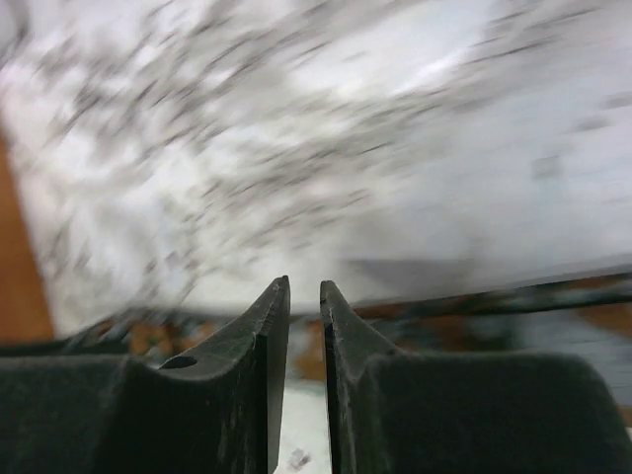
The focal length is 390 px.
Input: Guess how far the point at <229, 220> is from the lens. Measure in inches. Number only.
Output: 7.5
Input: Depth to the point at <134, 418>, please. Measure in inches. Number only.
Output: 1.6
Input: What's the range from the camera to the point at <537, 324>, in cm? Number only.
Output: 12.9
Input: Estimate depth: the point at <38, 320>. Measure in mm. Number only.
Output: 344
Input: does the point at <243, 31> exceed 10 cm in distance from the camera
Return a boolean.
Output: True
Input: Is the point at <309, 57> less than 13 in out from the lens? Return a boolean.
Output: True
